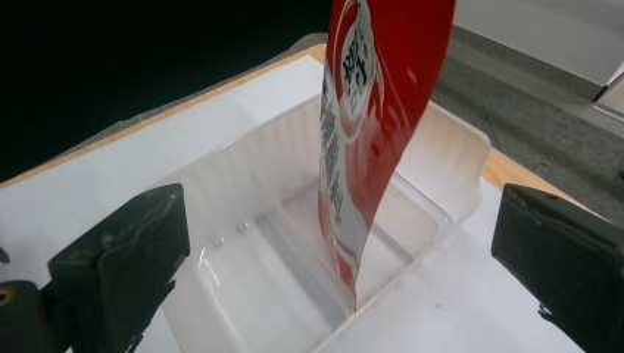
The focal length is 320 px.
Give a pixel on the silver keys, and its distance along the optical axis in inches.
not in view
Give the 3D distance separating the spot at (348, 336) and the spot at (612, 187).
around 51.0 inches
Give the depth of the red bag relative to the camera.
around 5.0 inches
